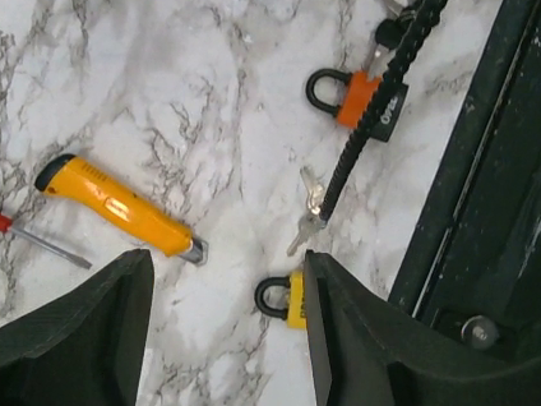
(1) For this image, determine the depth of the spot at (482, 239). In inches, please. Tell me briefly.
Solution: From where the picture was taken, the spot at (482, 239) is about 16.4 in away.
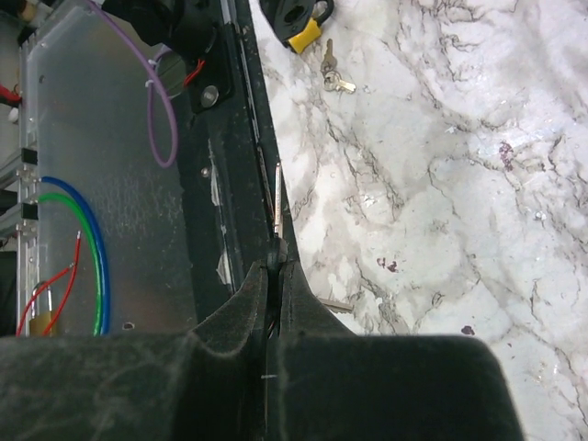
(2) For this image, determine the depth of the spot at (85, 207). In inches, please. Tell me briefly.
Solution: From where the picture was taken, the spot at (85, 207) is about 23.2 in away.
